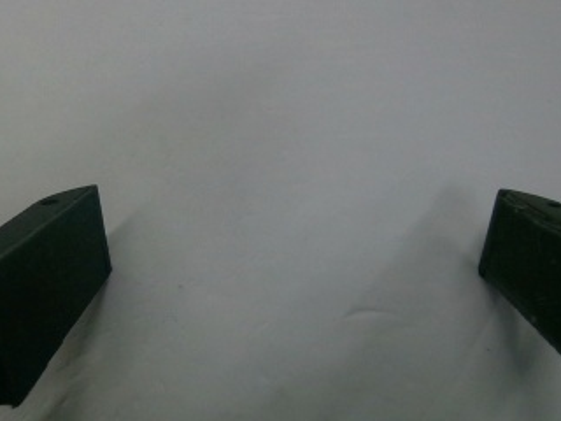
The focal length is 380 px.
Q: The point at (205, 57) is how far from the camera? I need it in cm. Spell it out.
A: twelve centimetres
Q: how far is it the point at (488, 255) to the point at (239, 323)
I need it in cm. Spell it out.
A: six centimetres
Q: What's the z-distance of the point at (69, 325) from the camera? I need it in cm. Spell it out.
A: seven centimetres
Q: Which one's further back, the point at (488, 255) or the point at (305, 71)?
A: the point at (305, 71)
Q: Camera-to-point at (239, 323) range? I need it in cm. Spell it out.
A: nine centimetres
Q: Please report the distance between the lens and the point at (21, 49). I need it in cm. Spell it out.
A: twelve centimetres
